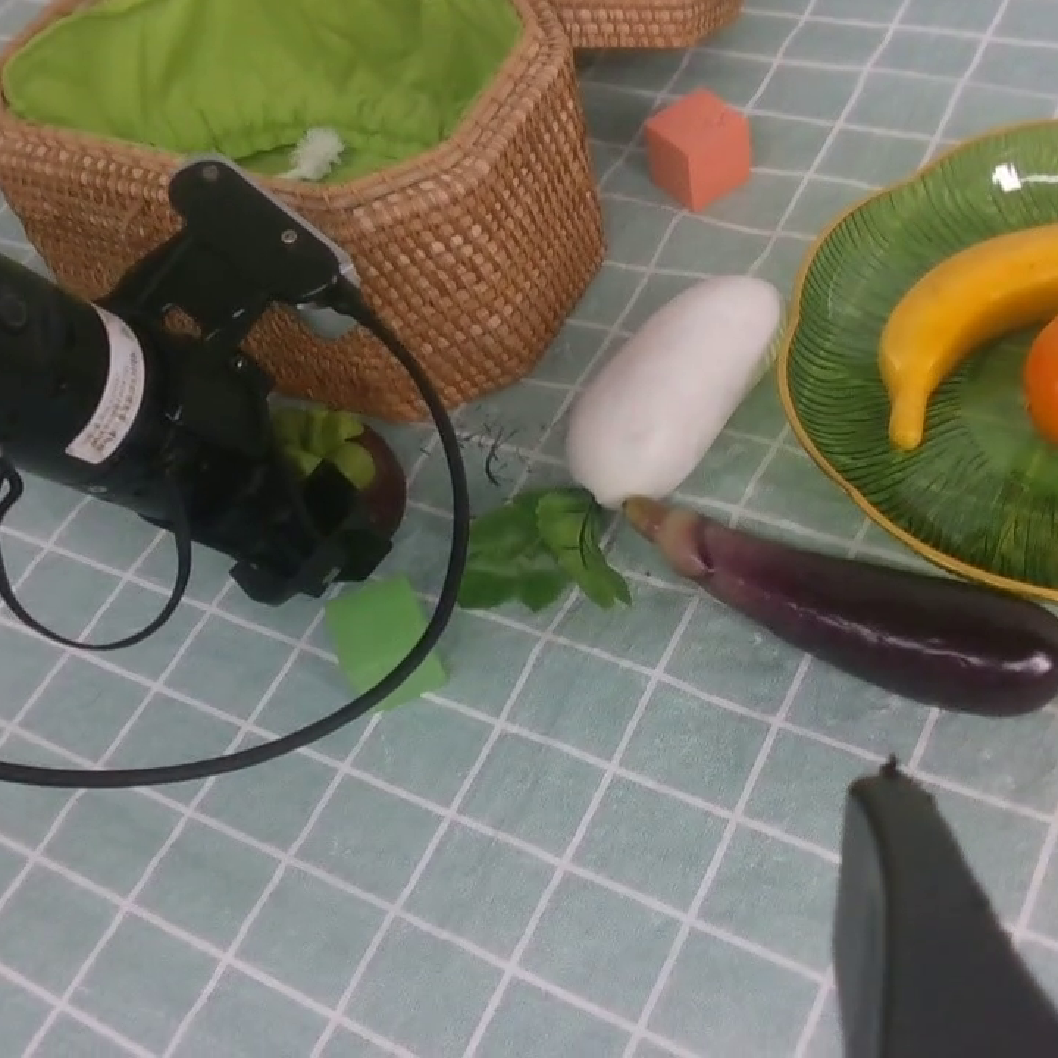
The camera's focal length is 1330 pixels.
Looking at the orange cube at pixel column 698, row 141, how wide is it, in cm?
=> It's about 5.4 centimeters across.
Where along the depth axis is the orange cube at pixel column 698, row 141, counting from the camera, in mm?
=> Estimated at 634 millimeters.
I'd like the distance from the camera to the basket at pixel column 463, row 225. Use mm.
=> Its depth is about 530 millimeters.
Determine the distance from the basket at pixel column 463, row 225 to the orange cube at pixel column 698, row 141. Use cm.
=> Roughly 16.4 centimeters in a straight line.
